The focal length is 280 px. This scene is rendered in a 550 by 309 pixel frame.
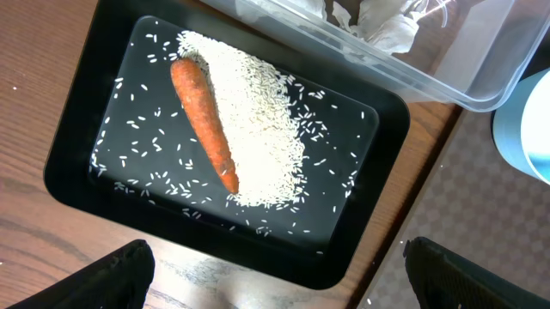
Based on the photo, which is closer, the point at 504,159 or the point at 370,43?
the point at 370,43

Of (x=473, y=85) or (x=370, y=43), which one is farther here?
(x=370, y=43)

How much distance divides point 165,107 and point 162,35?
0.066m

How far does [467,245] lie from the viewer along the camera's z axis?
0.979 ft

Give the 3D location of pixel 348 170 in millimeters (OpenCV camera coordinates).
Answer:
(72, 15, 281)

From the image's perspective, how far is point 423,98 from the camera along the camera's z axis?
249 millimetres

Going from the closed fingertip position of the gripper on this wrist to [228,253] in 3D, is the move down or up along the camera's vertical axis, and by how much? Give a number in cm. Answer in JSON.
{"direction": "down", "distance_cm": 5.6}

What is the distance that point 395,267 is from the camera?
297 millimetres

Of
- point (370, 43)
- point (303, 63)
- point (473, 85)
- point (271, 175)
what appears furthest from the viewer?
point (271, 175)

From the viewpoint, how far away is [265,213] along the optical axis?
281 millimetres

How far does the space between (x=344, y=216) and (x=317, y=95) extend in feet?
0.407

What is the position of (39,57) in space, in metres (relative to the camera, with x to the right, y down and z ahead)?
(-0.219, -0.091, 0.255)

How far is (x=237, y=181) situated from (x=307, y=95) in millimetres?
107

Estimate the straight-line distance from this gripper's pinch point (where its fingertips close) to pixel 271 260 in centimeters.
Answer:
18.7

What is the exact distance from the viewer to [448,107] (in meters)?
0.283

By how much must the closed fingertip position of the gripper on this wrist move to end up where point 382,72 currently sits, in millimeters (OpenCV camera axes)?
(79, -95, 110)

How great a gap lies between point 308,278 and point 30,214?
0.278 meters

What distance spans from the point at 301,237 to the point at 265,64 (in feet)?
0.574

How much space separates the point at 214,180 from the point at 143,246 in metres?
0.181

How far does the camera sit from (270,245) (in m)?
0.284

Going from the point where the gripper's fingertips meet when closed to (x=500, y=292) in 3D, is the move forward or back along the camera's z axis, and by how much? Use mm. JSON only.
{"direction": "back", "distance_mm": 38}

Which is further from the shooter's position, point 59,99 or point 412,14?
point 59,99

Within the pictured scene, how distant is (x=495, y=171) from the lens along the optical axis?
11.43 inches

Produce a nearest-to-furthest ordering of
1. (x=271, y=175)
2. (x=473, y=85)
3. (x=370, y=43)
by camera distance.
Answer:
(x=473, y=85)
(x=370, y=43)
(x=271, y=175)

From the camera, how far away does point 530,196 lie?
11.65 inches

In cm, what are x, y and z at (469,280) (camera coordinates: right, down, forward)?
(4.3, 2.8, 6.2)

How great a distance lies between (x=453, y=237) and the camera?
296 millimetres
